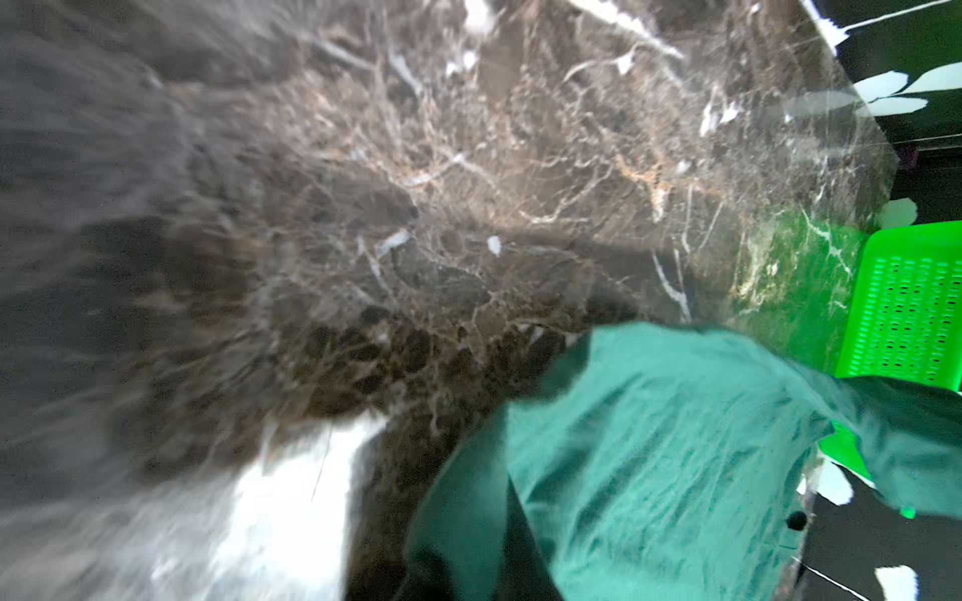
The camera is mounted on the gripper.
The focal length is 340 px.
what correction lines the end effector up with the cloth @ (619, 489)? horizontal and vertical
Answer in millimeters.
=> Slide 81 millimetres to the right and 87 millimetres down.
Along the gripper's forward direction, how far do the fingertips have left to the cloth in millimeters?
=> Something like 57 millimetres.
